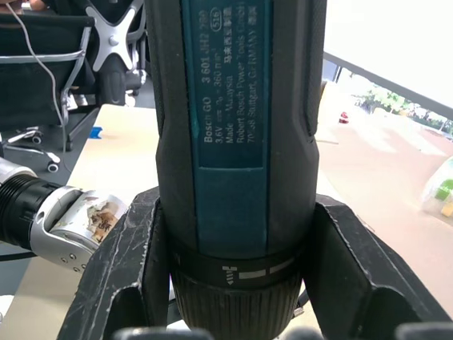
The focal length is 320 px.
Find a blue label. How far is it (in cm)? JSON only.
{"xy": [225, 3], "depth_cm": 5.6}
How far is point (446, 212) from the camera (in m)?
0.476
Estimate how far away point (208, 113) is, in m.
0.061
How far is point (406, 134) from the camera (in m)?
0.843
